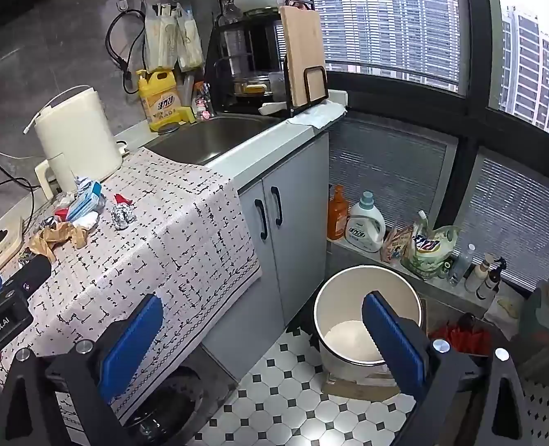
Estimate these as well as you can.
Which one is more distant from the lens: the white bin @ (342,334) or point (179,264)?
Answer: Farther: the white bin @ (342,334)
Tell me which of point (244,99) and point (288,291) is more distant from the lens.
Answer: Point (288,291) sits farther back.
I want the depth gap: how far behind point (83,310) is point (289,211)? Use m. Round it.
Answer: It's 0.44 meters deeper.
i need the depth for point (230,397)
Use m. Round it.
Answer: About 0.93 meters from the camera.
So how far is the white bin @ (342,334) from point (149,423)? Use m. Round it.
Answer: The distance is about 0.64 meters.
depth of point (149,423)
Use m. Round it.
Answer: Maybe 0.50 meters.
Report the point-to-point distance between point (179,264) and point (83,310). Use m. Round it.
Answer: roughly 0.20 meters
